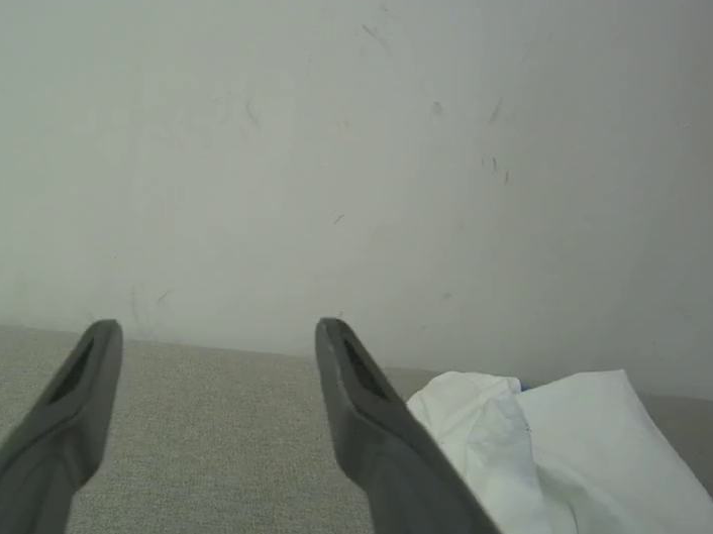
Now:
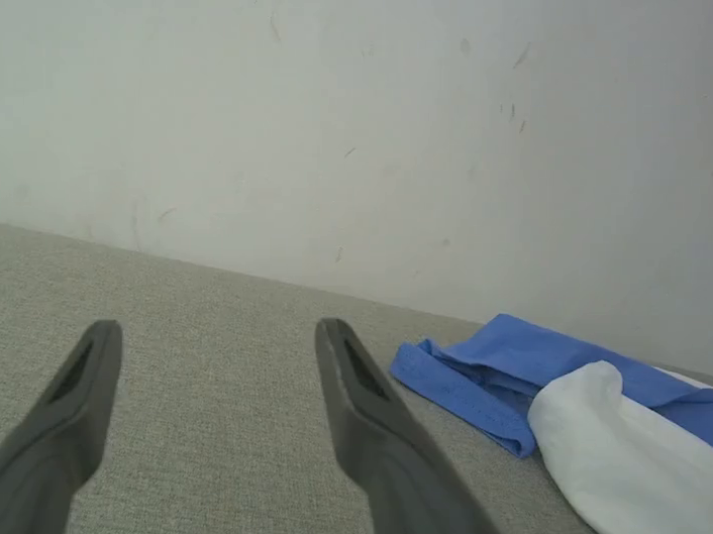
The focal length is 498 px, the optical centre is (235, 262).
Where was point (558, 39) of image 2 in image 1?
[528, 93]
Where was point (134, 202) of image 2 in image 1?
[132, 288]
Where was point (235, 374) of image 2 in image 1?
[236, 476]
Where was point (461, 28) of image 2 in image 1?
[430, 94]
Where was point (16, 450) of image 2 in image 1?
on the gripper
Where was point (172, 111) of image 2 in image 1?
[160, 199]
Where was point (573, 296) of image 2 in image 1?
[585, 338]
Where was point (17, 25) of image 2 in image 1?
[6, 135]
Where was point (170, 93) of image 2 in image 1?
[157, 182]
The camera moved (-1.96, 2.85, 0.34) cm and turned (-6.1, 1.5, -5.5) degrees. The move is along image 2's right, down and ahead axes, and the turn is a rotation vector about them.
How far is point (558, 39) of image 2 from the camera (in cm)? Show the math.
Match in image 1: (528, 93)
Lens distortion: too large to triangulate
Depth by eye: about 50.8 cm
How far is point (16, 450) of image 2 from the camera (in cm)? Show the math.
Match in image 1: it moves with the camera, so can't triangulate
Depth by eye: about 7.3 cm
